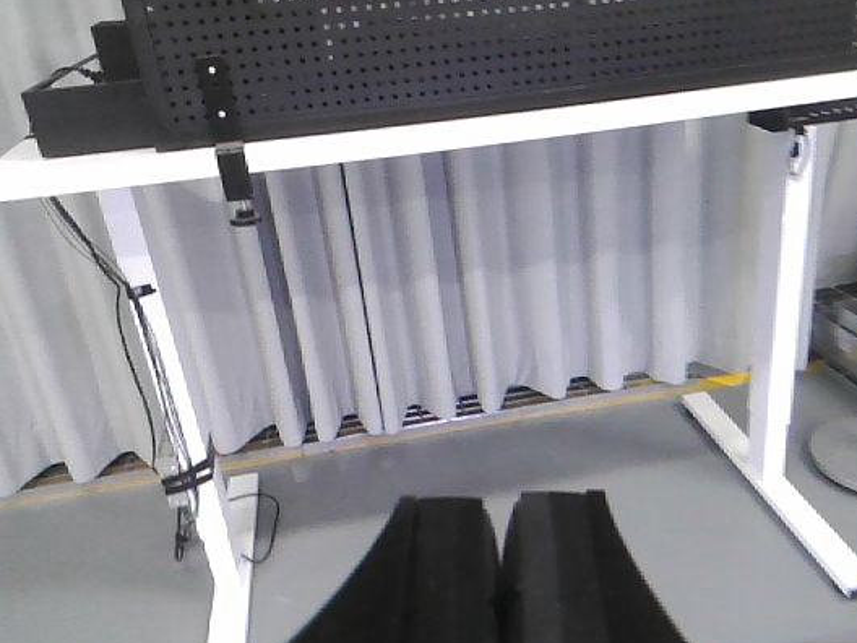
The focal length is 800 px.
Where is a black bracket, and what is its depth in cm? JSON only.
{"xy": [213, 70], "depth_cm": 87.0}
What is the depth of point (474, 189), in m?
1.67
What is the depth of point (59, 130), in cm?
89.0
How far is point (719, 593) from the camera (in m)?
1.38
